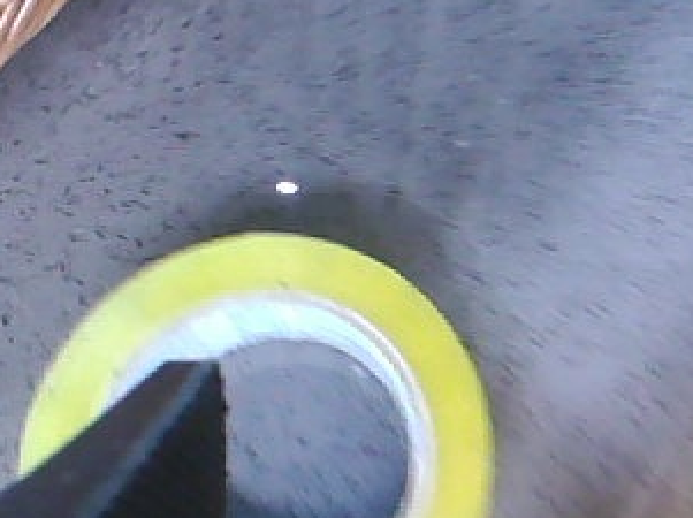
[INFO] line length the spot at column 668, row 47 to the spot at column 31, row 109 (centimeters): 19.5
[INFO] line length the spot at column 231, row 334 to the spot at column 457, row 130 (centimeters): 9.1
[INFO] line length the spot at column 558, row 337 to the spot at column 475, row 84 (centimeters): 8.2
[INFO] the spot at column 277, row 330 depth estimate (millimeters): 322
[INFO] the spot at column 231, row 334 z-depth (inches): 12.5
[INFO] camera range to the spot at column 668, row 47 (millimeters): 347
